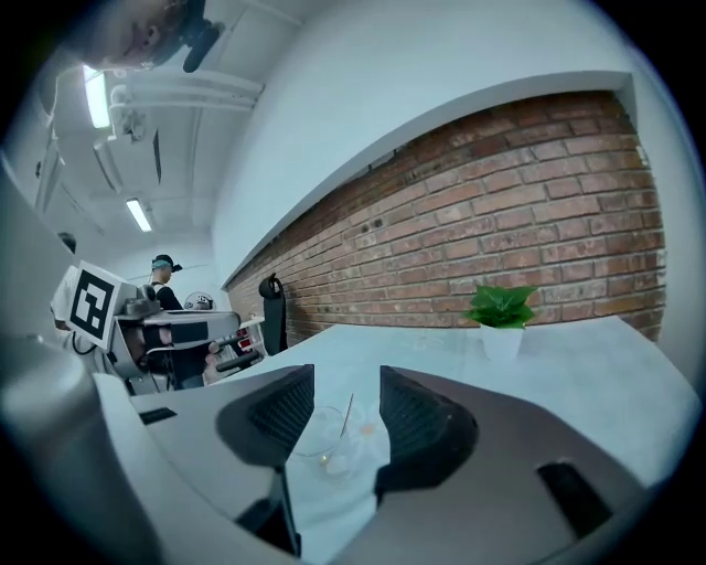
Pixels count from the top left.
Straight-line distance, the thin spoon handle located at (x=346, y=416) to the cup located at (x=318, y=433): 6.6 cm.
Measured from the camera, the cup located at (x=318, y=433) is 25.1 cm away.
Comparing how far point (x=352, y=181) and the thin spoon handle located at (x=346, y=416) are from the camera, the nearer is the thin spoon handle located at (x=346, y=416).
Depth-wise, point (x=341, y=328) exceeds point (x=213, y=339) by 71.1 cm.
In the depth comparison of point (x=501, y=221) and point (x=205, y=235), the closer one is point (x=501, y=221).
From the viewpoint of this photo, point (x=331, y=387) is 38.9 cm away.
